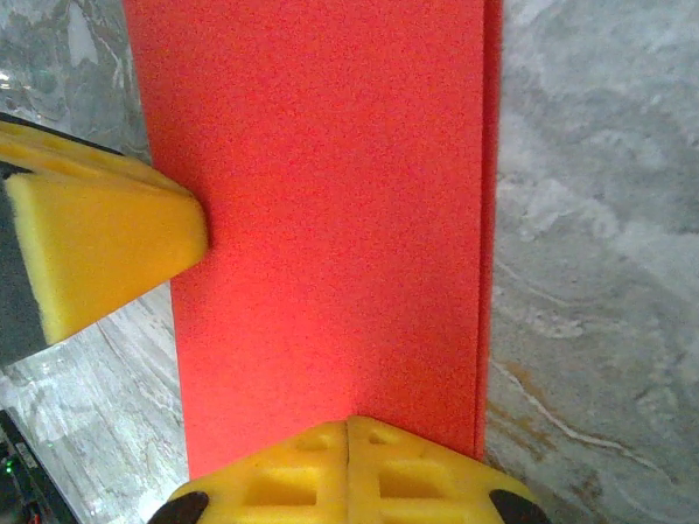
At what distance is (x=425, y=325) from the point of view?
7.5 cm

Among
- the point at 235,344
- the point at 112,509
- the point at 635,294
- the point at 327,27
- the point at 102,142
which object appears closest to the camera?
the point at 635,294

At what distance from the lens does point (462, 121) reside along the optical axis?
6.3 cm

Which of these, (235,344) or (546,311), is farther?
(235,344)

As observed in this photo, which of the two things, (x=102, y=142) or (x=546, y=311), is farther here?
(x=102, y=142)

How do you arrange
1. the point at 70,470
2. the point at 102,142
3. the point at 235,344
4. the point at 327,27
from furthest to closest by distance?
the point at 70,470 → the point at 102,142 → the point at 235,344 → the point at 327,27

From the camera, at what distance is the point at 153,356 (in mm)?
158

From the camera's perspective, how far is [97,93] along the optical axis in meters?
0.141

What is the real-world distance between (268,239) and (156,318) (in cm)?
7.2

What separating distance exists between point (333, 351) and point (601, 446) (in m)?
0.049

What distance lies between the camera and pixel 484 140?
0.062 meters

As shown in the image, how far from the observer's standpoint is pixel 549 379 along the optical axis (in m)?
0.064

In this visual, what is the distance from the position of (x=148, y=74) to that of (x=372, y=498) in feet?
0.367

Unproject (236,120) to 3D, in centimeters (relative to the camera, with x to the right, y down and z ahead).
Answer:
(-2.4, -3.0, 9.7)

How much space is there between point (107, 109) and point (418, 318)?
4.69 inches

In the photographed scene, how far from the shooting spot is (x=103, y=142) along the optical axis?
0.145 meters

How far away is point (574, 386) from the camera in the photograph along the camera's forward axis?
61mm

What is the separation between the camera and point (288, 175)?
0.090m

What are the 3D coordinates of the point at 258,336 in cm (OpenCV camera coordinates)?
(-2.2, 1.8, 10.9)

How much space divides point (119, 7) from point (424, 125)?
3.97 inches

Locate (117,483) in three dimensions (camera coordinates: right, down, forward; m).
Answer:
(-0.119, 0.113, 0.228)

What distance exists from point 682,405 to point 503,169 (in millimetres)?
36

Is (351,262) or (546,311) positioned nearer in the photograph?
(546,311)
